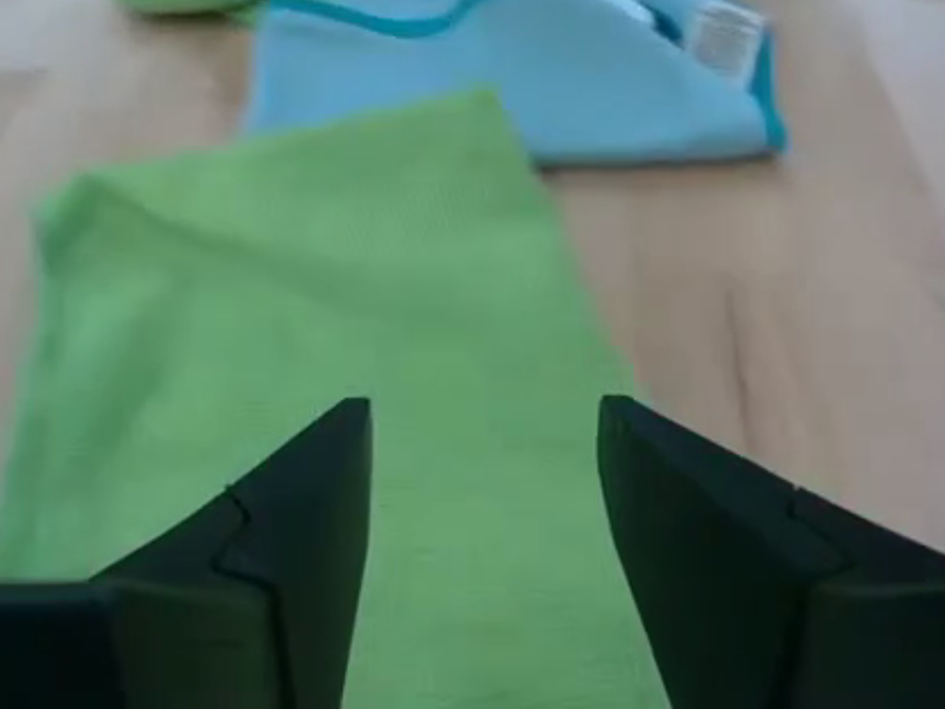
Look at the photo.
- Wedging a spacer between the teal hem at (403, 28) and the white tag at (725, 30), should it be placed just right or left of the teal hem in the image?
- right
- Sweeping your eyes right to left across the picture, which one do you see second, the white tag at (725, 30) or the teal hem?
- the teal hem
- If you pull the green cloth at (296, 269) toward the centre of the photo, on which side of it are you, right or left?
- right
